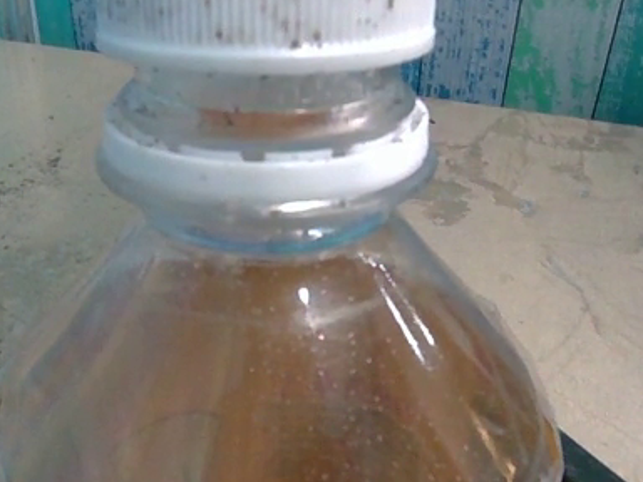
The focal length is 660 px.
farther object (the point at 493,32 | the point at 622,360)	The point at 493,32
dist the point at 493,32 to the point at 67,238	43.1 cm
the point at 524,173 depth estimate	45.7 cm
depth of the point at 566,96	61.3 cm
distance camera to the point at 576,41	58.5 cm
range the point at 566,96 to the point at 524,173	19.9 cm
the point at 67,238 range from camera	35.3 cm
